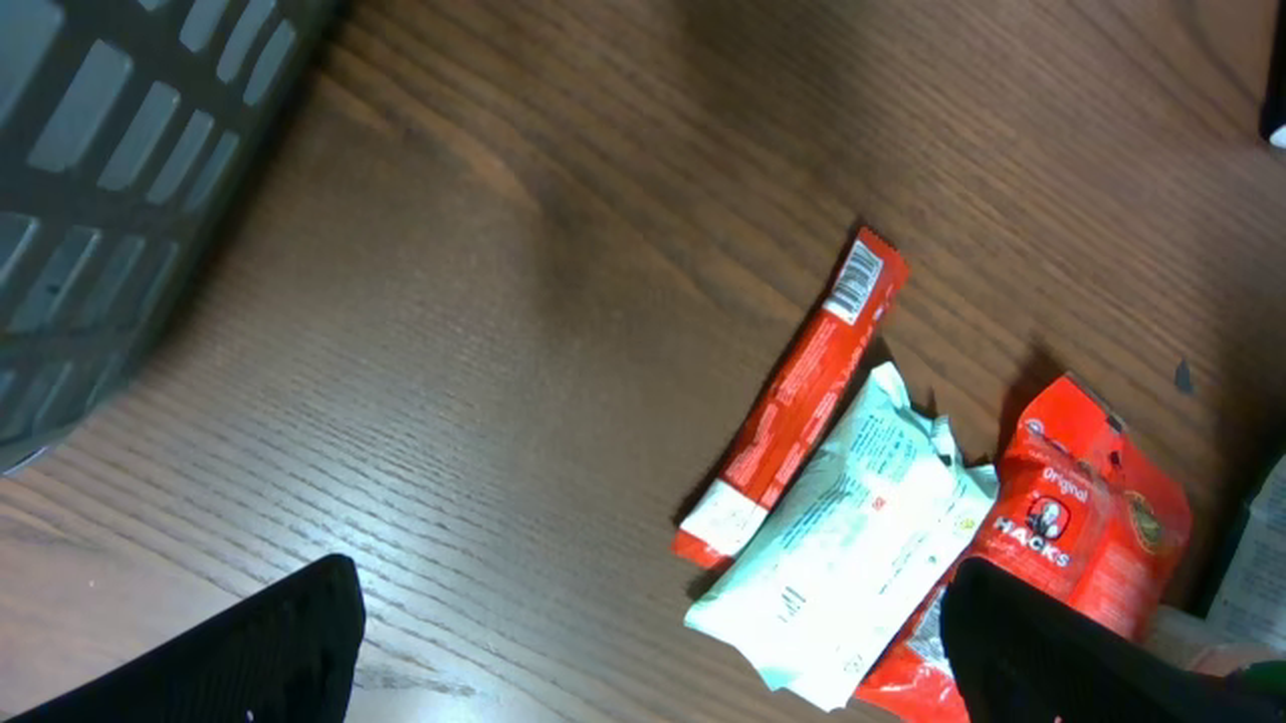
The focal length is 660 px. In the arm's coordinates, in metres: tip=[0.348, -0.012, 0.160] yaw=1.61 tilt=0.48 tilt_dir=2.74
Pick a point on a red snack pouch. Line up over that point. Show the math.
Red snack pouch: pixel (792, 412)
Going straight down, the gripper lands at: (553, 438)
Gap right in the image ≈ 0.096 m
Gap up in the image ≈ 0.010 m
Image right, in the arm's axes = (cos(yaw), sin(yaw)) = (cos(1.61), sin(1.61)) = (-0.039, 0.999)
Image up, in the arm's axes = (-sin(yaw), cos(yaw)) = (-0.999, -0.039)
Move = gap right × image right + gap up × image up = 0.096 × (-0.039, 0.999) + 0.010 × (-0.999, -0.039) = (-0.014, 0.096) m
New position = tip + move = (0.348, -0.012) + (-0.014, 0.096) = (0.334, 0.084) m
Length of the move = √((-0.014)² + 0.096²) = 0.097 m
Lined up already (within 0.02 m)? 0.097 ≥ 0.02, so no
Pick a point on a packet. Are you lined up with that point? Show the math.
Packet: pixel (814, 599)
Going straight down, the gripper lands at: (553, 438)
Gap right in the image ≈ 0.102 m
Gap up in the image ≈ -0.064 m
Image right, in the arm's axes = (cos(yaw), sin(yaw)) = (cos(1.61), sin(1.61)) = (-0.039, 0.999)
Image up, in the arm's axes = (-sin(yaw), cos(yaw)) = (-0.999, -0.039)
Move = gap right × image right + gap up × image up = 0.102 × (-0.039, 0.999) + (-0.064) × (-0.999, -0.039) = (0.060, 0.104) m
New position = tip + move = (0.348, -0.012) + (0.060, 0.104) = (0.408, 0.092) m
Length of the move = √(0.060² + 0.104²) = 0.120 m
Lined up (within 0.02 m)? 0.120 ≥ 0.02, so no
